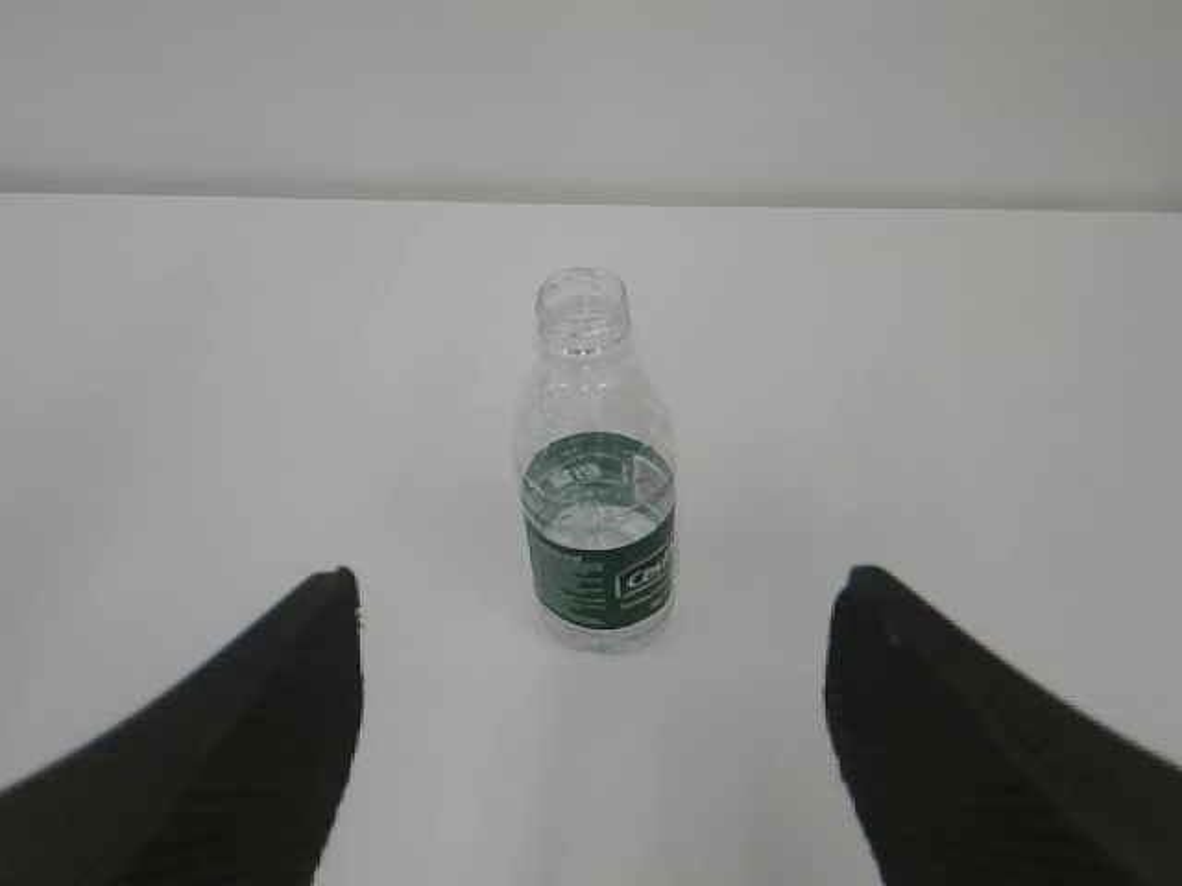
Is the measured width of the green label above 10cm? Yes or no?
No.

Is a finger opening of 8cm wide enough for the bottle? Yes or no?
Yes.

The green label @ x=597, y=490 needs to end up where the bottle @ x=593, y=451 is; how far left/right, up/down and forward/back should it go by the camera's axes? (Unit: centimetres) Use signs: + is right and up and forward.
(-0.1, 1.4, -0.7)

